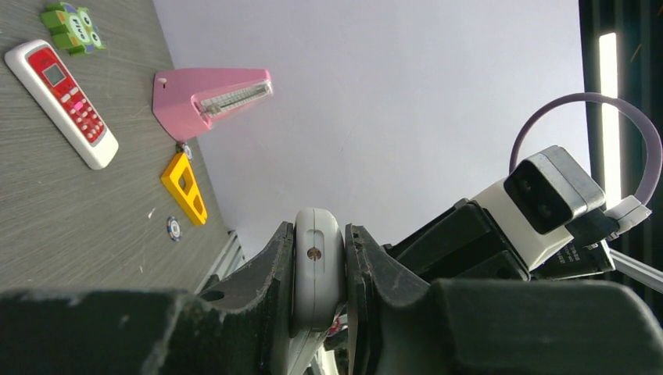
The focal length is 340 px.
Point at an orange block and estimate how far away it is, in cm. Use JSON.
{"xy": [178, 179], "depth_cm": 57.2}
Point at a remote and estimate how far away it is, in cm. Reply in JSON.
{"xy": [35, 64], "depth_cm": 31.7}
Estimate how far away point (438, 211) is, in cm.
86.2
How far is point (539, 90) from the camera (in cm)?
80.4
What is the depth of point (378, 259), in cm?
10.1
